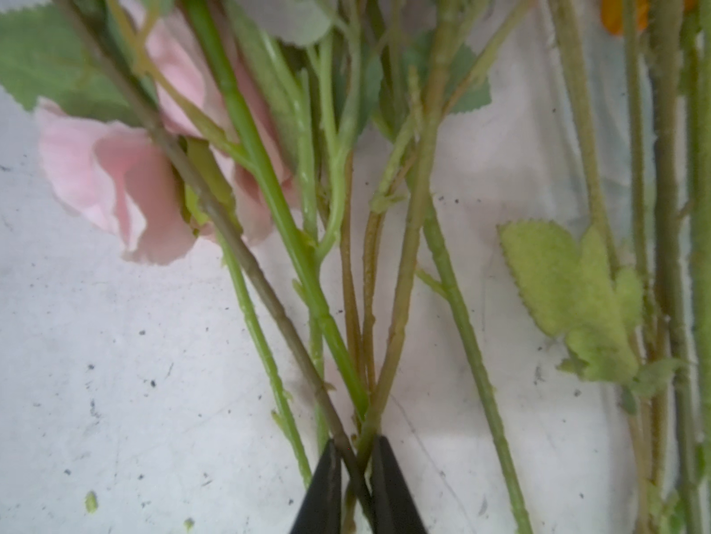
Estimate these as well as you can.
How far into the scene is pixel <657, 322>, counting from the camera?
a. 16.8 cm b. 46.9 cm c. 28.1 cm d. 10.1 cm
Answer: d
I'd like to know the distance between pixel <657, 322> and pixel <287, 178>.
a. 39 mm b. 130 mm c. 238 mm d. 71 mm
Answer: b
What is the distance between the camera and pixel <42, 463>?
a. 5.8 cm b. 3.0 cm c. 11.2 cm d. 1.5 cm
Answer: c
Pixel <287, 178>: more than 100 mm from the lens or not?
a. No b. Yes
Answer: a
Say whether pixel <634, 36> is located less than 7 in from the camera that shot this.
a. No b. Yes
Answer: b
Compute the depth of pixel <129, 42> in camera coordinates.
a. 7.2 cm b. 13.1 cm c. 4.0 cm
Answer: a
